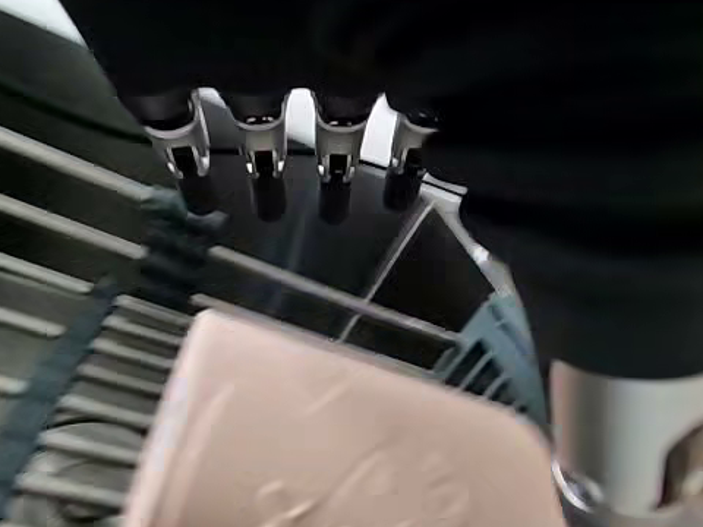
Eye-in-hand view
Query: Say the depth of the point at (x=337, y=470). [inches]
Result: About 4.4 in
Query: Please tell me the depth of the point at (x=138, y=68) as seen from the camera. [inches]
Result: About 3.2 in
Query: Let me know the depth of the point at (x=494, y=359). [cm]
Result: About 26.5 cm
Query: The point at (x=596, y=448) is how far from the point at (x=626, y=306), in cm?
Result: About 2.7 cm
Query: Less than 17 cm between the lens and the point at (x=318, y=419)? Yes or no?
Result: Yes
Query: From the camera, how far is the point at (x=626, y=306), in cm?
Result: About 6.1 cm
